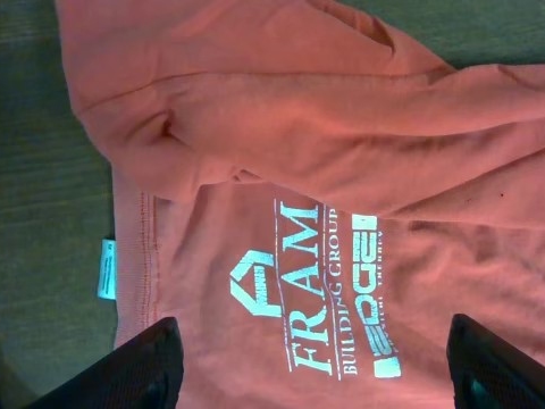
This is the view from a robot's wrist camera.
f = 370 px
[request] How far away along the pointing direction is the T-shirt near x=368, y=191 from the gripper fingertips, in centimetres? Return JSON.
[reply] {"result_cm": 12.2}
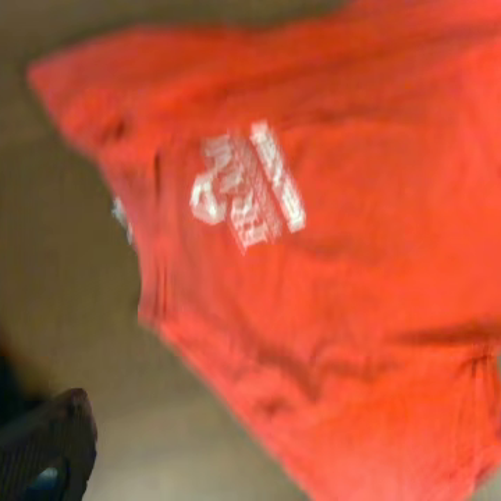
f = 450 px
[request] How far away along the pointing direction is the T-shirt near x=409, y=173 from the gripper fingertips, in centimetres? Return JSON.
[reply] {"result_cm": 33.2}
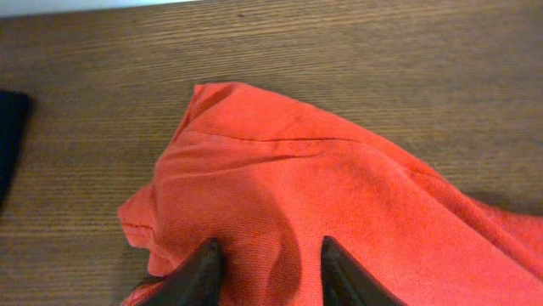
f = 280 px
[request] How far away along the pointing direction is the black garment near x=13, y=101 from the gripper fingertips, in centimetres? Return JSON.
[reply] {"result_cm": 9.7}
